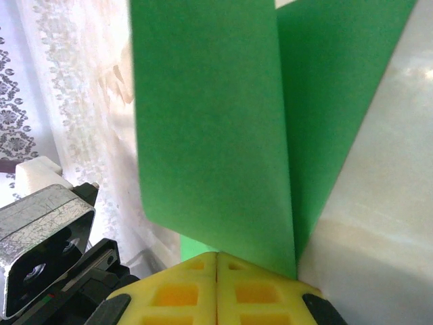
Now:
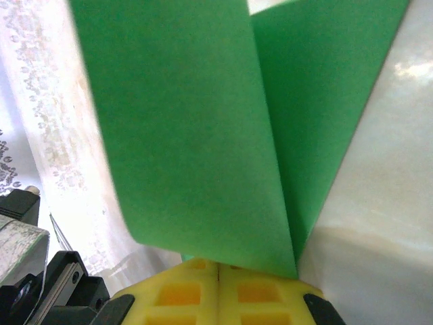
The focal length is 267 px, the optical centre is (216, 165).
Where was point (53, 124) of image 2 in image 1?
[77, 122]
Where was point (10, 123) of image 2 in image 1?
[38, 120]
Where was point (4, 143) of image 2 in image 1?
[32, 138]
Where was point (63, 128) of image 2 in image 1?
[85, 127]
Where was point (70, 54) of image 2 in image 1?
[93, 55]
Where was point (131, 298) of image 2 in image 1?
on the gripper
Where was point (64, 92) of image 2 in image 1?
[87, 91]
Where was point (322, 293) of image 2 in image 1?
on the gripper
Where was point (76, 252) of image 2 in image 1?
moved
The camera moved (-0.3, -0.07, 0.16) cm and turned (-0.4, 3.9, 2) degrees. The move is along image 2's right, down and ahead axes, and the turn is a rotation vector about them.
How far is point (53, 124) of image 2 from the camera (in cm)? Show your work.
Same point in image 1: (77, 122)
Lens distortion: small
Corrected for the turn = (77, 122) rotated by (0.4, -3.9, -2) degrees = (51, 124)
Shift in x = 51 - 53 = -2 px, too small to triangulate
Depth by eye ~ 27.4 cm
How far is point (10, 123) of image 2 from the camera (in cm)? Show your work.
Same point in image 1: (38, 120)
Lens distortion: small
Corrected for the turn = (38, 120) rotated by (0.4, -3.9, -2) degrees = (9, 123)
Shift in x = 9 - 10 = -1 px, too small to triangulate
Depth by eye ~ 55.0 cm
